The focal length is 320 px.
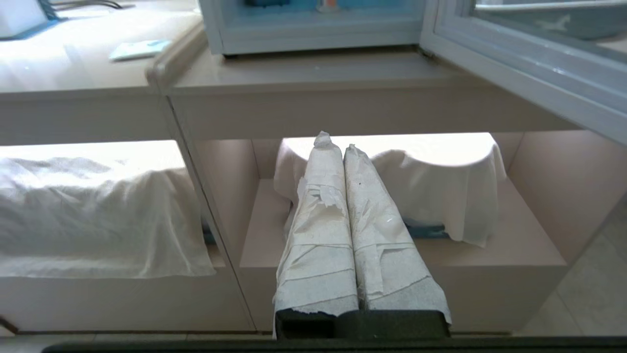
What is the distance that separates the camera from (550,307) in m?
1.084

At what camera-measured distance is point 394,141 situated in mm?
735

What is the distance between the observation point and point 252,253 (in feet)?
2.754

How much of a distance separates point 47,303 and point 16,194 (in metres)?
0.367

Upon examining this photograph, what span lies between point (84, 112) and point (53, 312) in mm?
832

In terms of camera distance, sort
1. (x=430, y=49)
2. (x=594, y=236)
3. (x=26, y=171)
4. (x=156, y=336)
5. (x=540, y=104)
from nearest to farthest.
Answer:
(x=540, y=104), (x=430, y=49), (x=594, y=236), (x=26, y=171), (x=156, y=336)

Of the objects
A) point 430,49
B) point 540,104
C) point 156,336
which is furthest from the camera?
point 156,336

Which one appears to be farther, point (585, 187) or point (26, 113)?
point (585, 187)

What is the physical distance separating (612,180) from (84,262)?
1244 mm

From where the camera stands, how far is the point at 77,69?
0.553 m

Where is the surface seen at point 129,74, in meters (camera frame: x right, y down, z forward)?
(-0.306, -0.168, 0.522)

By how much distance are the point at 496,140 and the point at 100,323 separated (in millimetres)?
1386

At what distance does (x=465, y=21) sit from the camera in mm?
408

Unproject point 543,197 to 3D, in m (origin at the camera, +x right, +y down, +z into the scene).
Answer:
(0.610, 0.055, 0.840)

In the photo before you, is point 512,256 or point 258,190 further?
point 258,190

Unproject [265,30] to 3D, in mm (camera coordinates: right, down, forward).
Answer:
(-80, -237, 515)

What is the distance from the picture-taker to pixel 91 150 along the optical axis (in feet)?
2.790

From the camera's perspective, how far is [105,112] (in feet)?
1.707

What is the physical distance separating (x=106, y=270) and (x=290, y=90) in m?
0.715

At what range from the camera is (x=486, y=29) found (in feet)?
1.256

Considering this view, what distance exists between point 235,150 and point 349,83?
1.406 ft

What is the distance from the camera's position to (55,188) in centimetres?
80.6

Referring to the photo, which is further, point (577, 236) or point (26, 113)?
point (577, 236)
